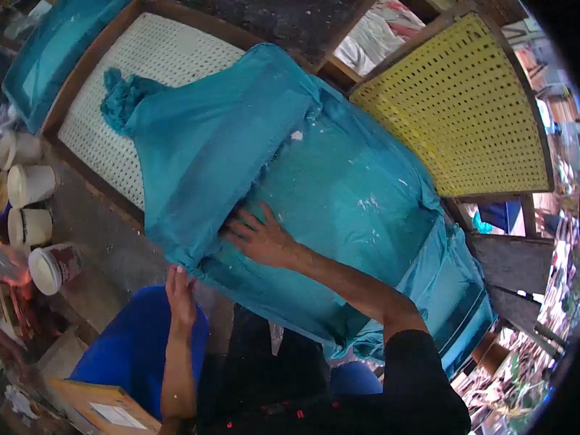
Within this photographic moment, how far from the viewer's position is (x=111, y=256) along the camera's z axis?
1.053m

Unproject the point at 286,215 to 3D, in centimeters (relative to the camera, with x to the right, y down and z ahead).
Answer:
(-0.9, -0.4, 53.4)

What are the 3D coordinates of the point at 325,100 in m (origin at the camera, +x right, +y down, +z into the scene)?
(0.090, -0.271, 0.464)

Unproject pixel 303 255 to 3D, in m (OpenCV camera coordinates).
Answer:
(0.029, 0.079, 0.456)

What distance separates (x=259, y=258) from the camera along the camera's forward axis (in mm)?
467

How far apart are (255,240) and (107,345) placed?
791 millimetres

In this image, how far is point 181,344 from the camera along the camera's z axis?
36.9 centimetres

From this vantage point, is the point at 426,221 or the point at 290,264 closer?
the point at 290,264

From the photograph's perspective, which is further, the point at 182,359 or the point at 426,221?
the point at 426,221

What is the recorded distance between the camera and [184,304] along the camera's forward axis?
1.331 feet

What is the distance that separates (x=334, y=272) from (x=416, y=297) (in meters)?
0.383

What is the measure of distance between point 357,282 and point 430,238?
328mm

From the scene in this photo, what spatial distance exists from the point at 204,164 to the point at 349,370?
1799 millimetres

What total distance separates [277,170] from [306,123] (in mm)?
132

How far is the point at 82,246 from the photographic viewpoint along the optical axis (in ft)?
3.208

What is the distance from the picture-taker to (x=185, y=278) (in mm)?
420

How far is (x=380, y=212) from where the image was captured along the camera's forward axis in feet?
1.895

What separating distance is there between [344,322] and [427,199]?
43.5cm

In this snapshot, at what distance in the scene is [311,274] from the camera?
1.425 feet

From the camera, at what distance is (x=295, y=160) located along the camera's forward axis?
0.516 meters

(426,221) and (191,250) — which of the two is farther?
(426,221)
